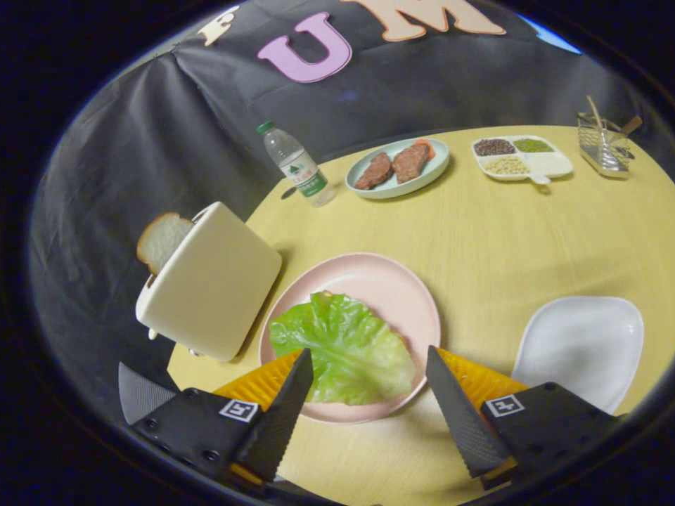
What is the distance between the camera and the green lettuce leaf at [344, 349] (cm)?
Answer: about 18.9 cm
Find which of the cream toaster at [211, 282] and pixel [319, 181] lies farther from the camera.
Answer: pixel [319, 181]
Please give distance of the green lettuce leaf at [344, 349] from the round table at [514, 232]. (Unit: cm)
Answer: about 23.8 cm
For pixel [453, 184] and pixel [414, 342], which is farther from the camera?
Answer: pixel [453, 184]
